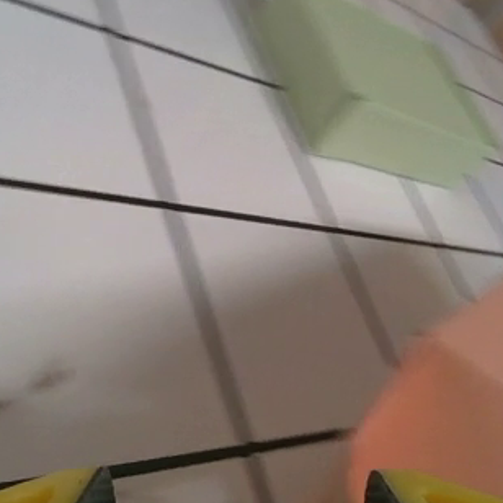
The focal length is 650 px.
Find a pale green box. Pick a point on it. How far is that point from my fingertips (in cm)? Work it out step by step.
Where the fingertips would meet: at (240, 498), depth ≈ 9.4 cm
Pale green box: at (376, 100), depth ≈ 34.2 cm
Ahead = object depth − fingertip depth = 34.2 − 9.4 = 24.8 cm
Right of the fingertips ≈ 7.6 cm
Down from the fingertips ≈ -12.1 cm
Total distance = √(ahead² + right² + down²) = √(24.8² + 7.6² + (-12.1)²) = 28.6 cm
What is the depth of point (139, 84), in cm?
29.3
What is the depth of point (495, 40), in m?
0.851
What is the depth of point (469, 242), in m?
0.419
